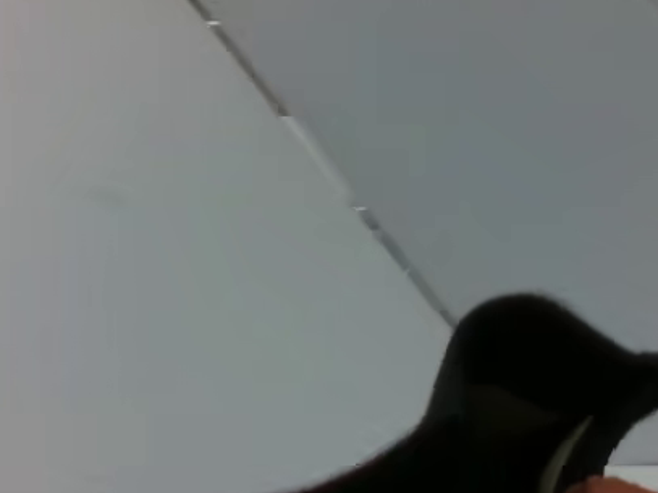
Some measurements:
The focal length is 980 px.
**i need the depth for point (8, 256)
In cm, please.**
I'd say 78.2cm.

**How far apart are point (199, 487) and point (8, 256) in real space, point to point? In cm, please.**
Best guess: 23.6cm.

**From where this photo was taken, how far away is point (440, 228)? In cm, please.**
About 83.2cm.

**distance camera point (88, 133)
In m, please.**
The camera is 0.822m from point (88, 133).

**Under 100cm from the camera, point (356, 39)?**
Yep

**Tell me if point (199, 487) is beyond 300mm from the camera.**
Yep

